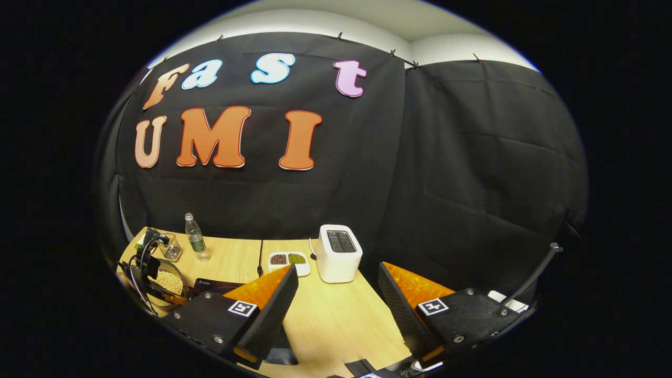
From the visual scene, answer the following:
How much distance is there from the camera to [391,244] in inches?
33.57

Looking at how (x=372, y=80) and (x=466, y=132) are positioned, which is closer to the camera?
(x=466, y=132)

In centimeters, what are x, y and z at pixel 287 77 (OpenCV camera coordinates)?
(-21.3, -56.6, 54.3)

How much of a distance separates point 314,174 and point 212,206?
51.9 cm

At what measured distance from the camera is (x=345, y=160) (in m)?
0.759

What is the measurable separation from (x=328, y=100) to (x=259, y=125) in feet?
1.067

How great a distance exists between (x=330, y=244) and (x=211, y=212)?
59.3 cm

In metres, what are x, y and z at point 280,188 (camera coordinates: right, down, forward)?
(-0.248, -0.024, 0.703)

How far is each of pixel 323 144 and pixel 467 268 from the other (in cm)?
86.9

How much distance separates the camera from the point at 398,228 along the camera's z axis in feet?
2.694

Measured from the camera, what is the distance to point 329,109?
65.9 centimetres

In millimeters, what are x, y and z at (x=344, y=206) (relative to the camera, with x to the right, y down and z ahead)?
(35, 73, 829)

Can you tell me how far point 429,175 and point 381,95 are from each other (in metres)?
0.522

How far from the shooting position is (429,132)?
2.237ft

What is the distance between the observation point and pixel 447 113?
22.74 inches

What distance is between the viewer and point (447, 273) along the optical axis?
541 millimetres

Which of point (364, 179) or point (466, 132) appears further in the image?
point (364, 179)

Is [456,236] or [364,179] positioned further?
[364,179]

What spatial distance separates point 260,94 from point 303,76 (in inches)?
8.29

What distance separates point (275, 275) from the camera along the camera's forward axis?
117 mm

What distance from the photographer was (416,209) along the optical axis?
0.737 metres
